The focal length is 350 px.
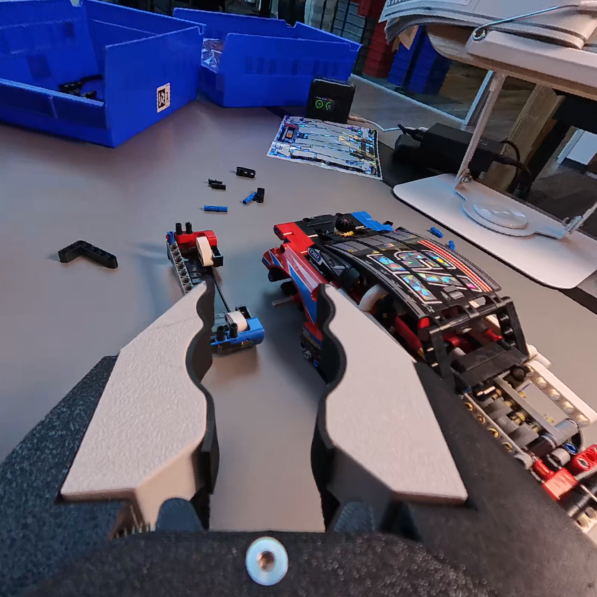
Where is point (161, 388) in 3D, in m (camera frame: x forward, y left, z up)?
(0.080, 0.033, -0.022)

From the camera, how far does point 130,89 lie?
0.406 meters

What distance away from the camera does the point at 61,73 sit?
1.737ft

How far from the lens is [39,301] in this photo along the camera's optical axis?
0.225 metres

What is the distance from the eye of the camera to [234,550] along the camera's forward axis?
4.8 cm

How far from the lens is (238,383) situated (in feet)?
0.691

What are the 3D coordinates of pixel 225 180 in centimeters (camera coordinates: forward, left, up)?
(40.9, 8.9, 13.6)

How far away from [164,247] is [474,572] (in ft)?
0.969

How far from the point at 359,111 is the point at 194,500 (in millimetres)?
3891

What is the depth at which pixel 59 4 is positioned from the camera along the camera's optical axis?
506mm

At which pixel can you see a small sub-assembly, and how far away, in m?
(201, 267), 0.266 m

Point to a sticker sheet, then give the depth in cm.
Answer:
(325,146), 54.5 cm

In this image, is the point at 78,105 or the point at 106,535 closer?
the point at 106,535

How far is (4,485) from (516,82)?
6510 millimetres

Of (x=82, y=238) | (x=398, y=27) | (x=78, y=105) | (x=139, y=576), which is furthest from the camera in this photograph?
(x=398, y=27)

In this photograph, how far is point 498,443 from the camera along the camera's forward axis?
7.3 cm

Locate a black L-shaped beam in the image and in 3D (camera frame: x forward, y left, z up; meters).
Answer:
[88, 254], at (0.264, 0.168, 0.035)

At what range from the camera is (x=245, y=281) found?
0.283 m

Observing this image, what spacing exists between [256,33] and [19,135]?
0.551m
